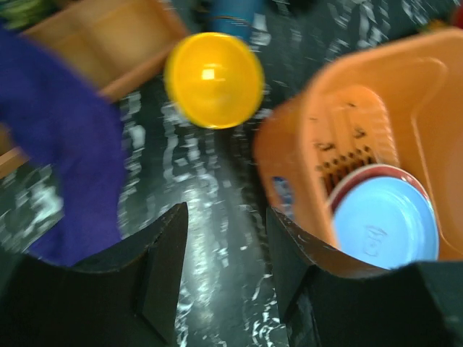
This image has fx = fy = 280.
**In the photo, does the bin at (385, 105) sit to the right or to the left of the fingertips?**
right

**From the camera's viewpoint, is the gripper to the left of the light blue plate at (385, 220)? Reply YES or NO.**
YES

**Which vertical direction in the frame gets the light blue plate at (385, 220) over to the bin at (385, 105)?**
up

